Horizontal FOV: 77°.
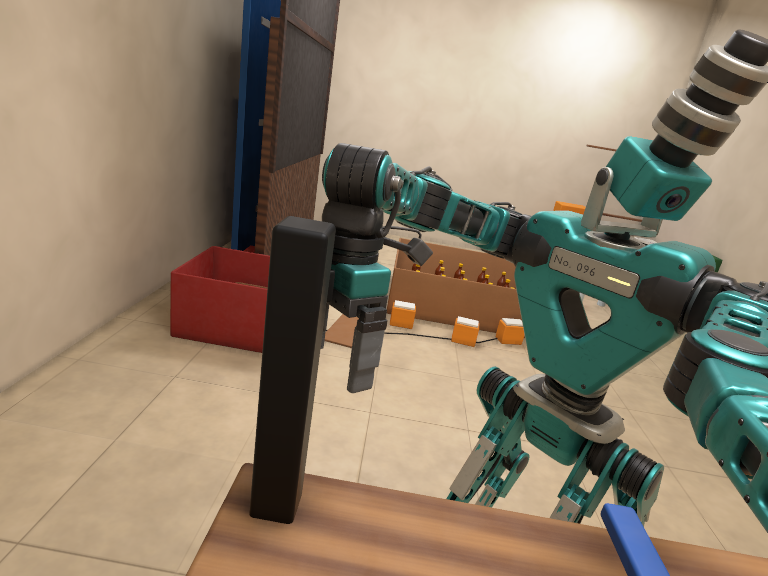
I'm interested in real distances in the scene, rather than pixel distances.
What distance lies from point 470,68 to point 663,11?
1.79 m

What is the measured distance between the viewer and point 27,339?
6.510 feet

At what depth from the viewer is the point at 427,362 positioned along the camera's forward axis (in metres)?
2.69

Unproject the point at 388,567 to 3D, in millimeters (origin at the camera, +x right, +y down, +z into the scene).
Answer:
(5, 289, 495)

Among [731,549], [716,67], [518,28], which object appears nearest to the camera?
[716,67]

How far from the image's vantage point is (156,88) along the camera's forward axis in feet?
8.54

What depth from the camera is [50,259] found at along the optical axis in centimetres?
203.5

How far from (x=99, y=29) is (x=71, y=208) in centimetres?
78.7

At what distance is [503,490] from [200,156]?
2913 mm

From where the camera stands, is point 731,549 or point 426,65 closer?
point 731,549

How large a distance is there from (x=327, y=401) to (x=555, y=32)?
4193 mm

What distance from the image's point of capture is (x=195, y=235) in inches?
135.05

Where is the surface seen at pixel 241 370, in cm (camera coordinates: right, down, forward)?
(-68.8, 39.8, 231.1)

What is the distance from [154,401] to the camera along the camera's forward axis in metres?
1.99

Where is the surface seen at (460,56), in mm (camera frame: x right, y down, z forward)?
(743, -2249, 4654)

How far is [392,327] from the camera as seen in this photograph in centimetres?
304.4

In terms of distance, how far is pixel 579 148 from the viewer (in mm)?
4856

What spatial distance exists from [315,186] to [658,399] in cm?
294.4

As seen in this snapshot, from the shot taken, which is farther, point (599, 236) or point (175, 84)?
point (175, 84)

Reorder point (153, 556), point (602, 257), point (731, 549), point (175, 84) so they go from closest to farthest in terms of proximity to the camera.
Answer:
1. point (602, 257)
2. point (153, 556)
3. point (731, 549)
4. point (175, 84)

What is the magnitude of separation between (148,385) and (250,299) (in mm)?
597

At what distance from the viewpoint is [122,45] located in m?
2.26

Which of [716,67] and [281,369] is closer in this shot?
[281,369]
